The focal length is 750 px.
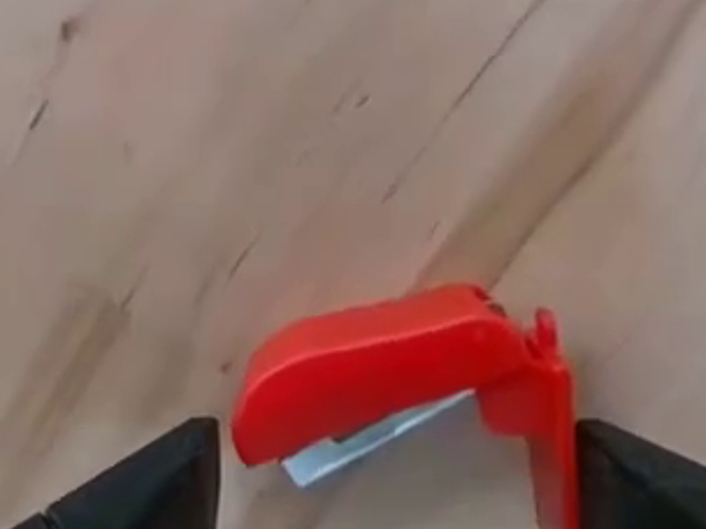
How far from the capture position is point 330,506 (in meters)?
0.115

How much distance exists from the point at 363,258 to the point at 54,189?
44 millimetres

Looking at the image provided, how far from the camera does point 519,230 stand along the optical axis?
10.8 centimetres

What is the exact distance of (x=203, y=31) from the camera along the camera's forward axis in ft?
0.331

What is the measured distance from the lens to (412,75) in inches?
4.07

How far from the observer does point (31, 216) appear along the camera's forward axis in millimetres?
105

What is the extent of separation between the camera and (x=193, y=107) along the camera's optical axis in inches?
4.05

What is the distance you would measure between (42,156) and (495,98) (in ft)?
0.204

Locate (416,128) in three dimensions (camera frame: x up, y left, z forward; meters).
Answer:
(0.018, -0.009, 0.105)

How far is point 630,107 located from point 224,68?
0.055 metres

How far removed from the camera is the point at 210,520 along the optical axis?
96 millimetres

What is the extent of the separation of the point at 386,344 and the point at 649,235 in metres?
0.043

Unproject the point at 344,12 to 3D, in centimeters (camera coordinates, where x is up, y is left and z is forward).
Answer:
(3.3, 0.1, 10.1)

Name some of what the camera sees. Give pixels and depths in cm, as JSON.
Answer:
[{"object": "red stapler", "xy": [405, 381], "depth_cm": 9.6}]

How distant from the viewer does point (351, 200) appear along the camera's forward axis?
106 millimetres
